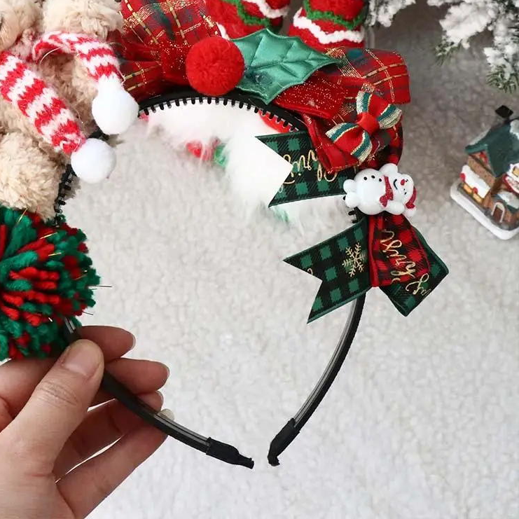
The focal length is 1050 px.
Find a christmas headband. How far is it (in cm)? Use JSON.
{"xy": [309, 155], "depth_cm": 39.3}
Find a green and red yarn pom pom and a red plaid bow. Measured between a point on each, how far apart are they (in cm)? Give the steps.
Green and red yarn pom pom: at (8, 277), depth ≈ 35.3 cm
Red plaid bow: at (313, 100), depth ≈ 39.8 cm
Gap across the image ≈ 12.6 cm
Depth gap = 39.8 − 35.3 = 4.5 cm
Total distance = √(gap across the image² + depth gap²) = √(12.6² + 4.5²) = 13.4 cm
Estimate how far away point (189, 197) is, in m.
0.599
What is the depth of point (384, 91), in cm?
40.5
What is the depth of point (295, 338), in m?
0.550
